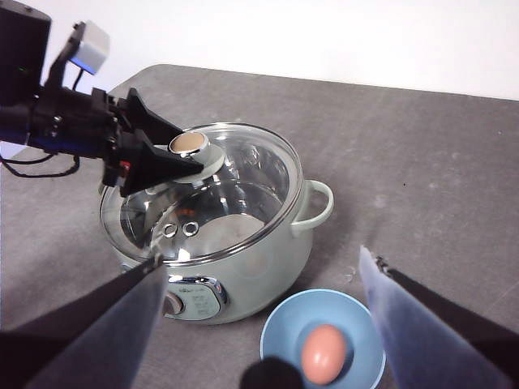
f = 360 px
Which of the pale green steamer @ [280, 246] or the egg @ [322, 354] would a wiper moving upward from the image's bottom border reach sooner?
the egg
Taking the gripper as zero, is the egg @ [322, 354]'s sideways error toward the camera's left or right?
right
